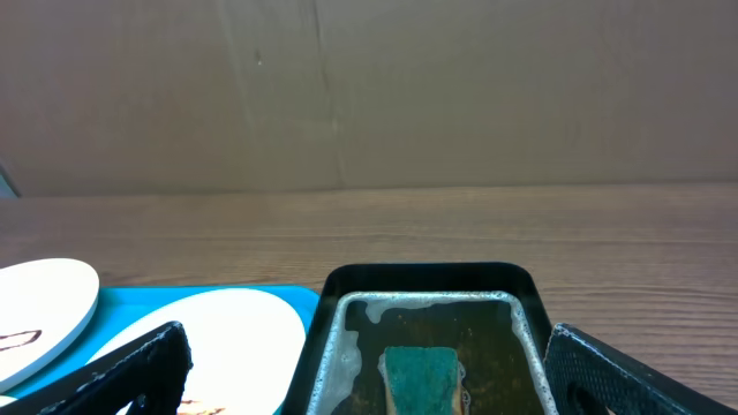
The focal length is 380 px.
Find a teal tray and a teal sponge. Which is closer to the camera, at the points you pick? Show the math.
Teal tray: at (265, 288), depth ≈ 40.1 cm
Teal sponge: at (423, 378), depth ≈ 26.4 cm
Depths: 26.4 < 40.1
Closer: teal sponge
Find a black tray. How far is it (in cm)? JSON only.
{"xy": [421, 277], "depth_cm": 36.6}
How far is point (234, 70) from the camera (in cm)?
59.5
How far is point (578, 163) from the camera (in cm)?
56.5
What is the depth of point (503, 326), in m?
0.322
